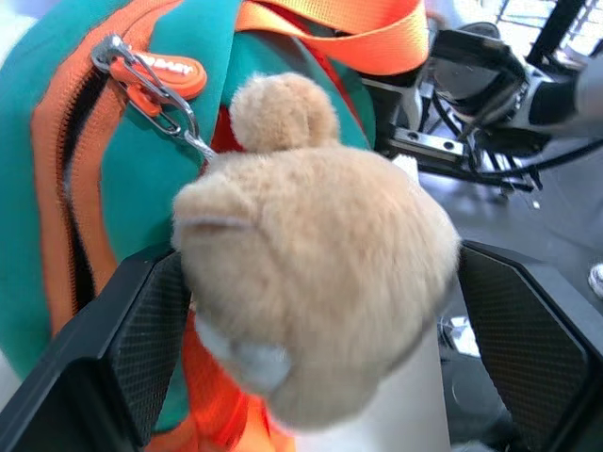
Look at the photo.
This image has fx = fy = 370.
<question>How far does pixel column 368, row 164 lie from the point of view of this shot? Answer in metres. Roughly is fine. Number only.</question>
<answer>0.09</answer>
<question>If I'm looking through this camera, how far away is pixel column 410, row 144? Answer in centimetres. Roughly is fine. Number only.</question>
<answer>21</answer>
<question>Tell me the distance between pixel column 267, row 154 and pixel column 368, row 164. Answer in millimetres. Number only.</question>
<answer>24</answer>
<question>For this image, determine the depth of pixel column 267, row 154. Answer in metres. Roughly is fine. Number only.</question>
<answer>0.09</answer>
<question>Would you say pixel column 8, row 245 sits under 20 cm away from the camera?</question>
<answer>yes</answer>
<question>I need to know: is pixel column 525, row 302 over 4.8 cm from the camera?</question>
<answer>yes</answer>
